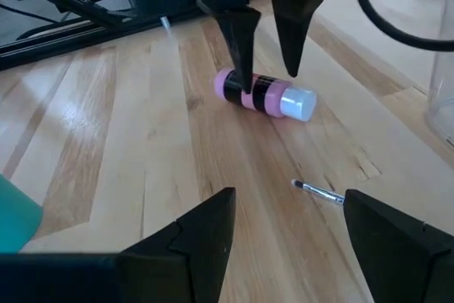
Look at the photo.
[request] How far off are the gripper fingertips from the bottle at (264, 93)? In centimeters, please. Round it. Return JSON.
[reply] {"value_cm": 15}
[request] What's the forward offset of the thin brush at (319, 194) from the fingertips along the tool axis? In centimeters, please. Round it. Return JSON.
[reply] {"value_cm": 7}
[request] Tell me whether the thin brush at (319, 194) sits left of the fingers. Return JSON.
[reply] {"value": false}
